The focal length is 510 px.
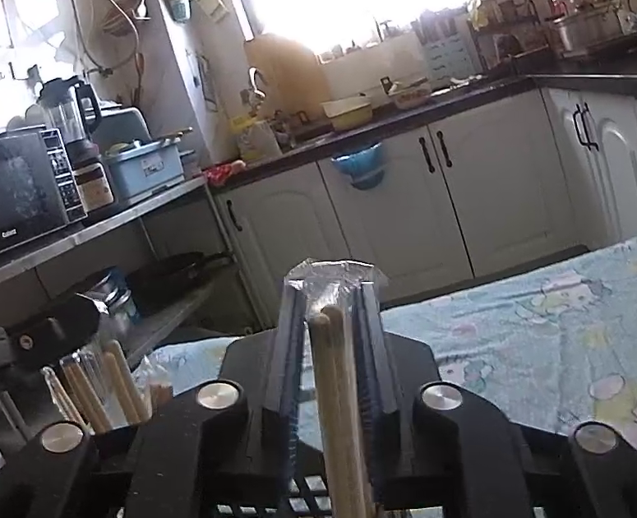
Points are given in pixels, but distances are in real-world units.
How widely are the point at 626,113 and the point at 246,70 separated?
1.821 meters

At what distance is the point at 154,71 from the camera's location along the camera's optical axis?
2.026 meters

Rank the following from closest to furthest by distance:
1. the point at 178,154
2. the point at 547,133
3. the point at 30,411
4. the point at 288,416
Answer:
the point at 288,416
the point at 30,411
the point at 547,133
the point at 178,154

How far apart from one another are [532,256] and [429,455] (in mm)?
1795

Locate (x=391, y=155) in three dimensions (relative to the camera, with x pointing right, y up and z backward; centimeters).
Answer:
(25.0, 34.9, -168.6)

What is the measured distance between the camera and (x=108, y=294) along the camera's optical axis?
4.120ft

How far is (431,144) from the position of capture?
1640 mm

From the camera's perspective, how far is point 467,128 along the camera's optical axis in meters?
1.597

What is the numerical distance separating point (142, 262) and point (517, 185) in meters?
1.446

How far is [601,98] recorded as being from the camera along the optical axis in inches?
36.60

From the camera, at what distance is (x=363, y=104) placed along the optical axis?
6.665 feet

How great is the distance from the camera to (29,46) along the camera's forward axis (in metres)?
1.536

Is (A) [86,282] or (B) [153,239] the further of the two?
(B) [153,239]

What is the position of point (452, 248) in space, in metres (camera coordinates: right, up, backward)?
(0.475, 0.029, -1.760)

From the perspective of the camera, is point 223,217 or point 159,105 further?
point 159,105

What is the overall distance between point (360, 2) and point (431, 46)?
40.8 cm

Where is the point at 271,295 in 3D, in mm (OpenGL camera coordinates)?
(-183, -145, -1979)

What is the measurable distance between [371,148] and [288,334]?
1589mm

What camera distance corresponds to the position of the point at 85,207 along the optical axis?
4.226ft

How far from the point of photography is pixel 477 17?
6.142ft

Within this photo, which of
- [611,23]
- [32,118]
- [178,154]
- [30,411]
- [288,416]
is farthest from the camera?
[178,154]

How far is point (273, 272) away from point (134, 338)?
27.40 inches

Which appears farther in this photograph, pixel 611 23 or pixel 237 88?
pixel 237 88
